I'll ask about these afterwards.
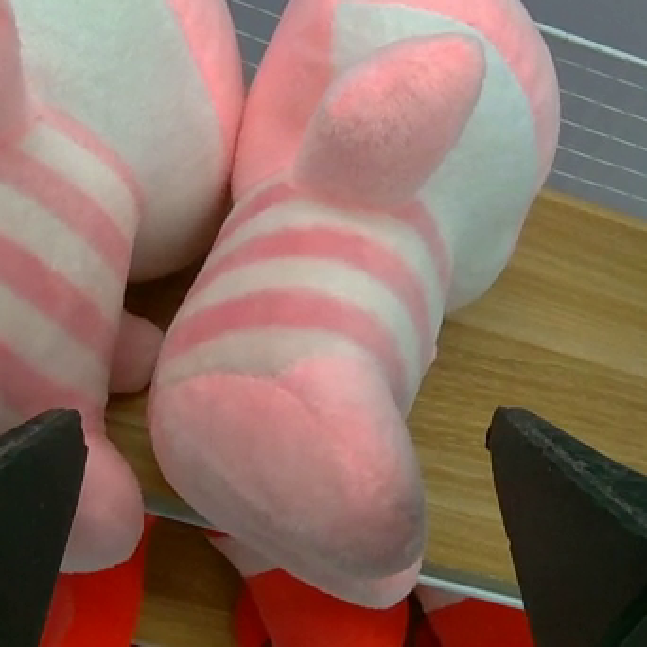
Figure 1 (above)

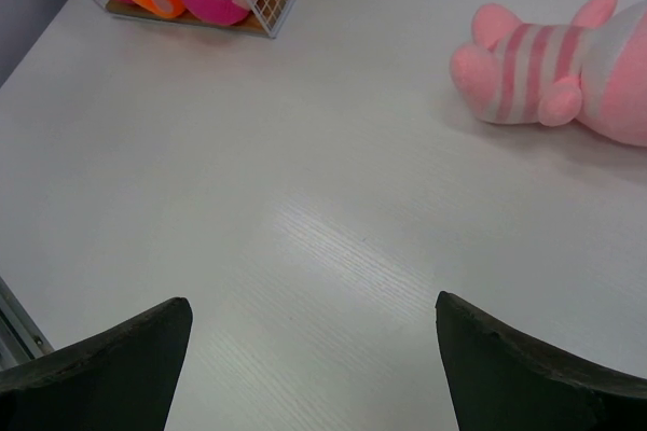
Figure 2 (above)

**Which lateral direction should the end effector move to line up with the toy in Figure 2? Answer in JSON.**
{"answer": "left"}

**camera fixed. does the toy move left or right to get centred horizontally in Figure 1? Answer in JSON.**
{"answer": "left"}

